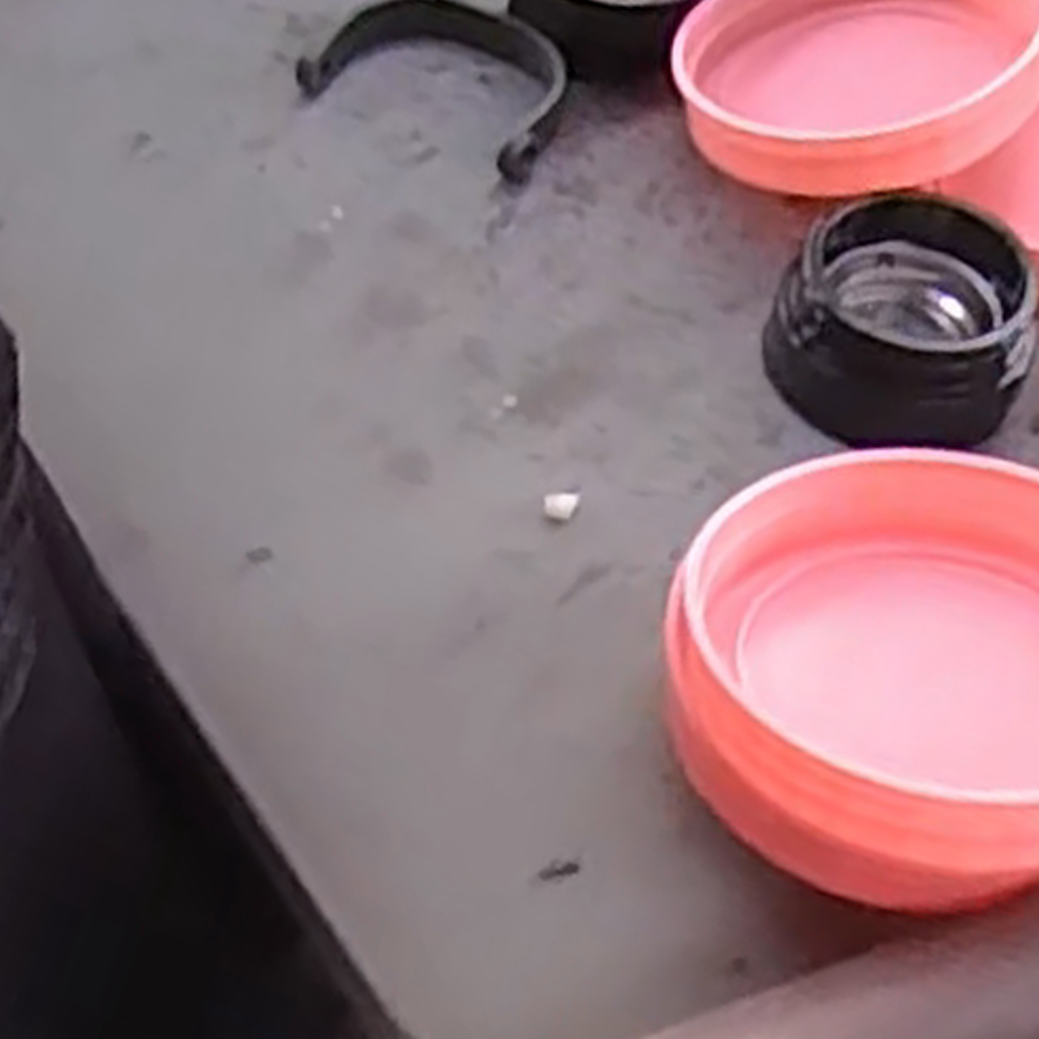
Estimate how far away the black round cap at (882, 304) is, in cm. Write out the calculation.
Edges: (761, 330), (1036, 329)
True size ≈ 6.6 cm
Apparent size = √((1036 − 761)² + (330 − 329)²) = 275 px
Focal length ≈ 1650 px
Distance from the camera = focal length × true size / apparent size = 1650 × 6.6 / 275 = 39.6 cm
